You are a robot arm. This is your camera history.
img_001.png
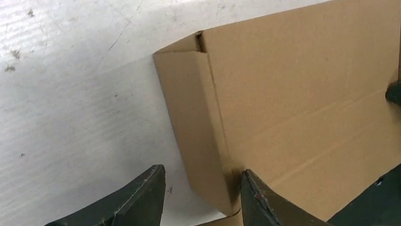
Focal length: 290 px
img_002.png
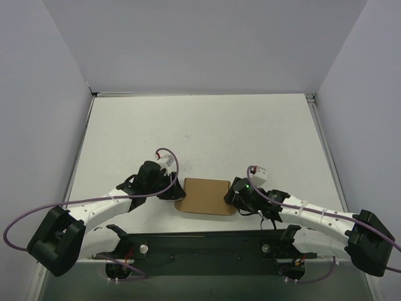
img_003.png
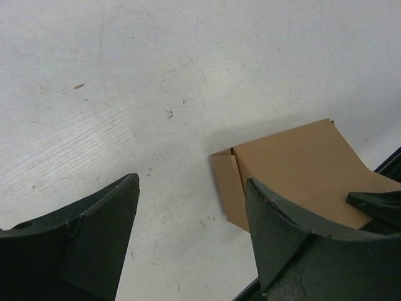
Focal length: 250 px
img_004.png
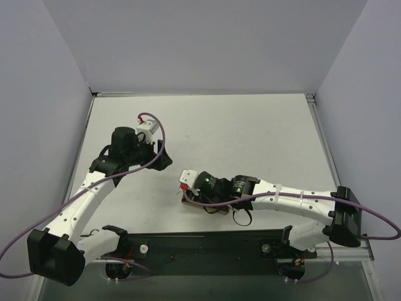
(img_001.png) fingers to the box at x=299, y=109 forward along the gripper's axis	4 centimetres
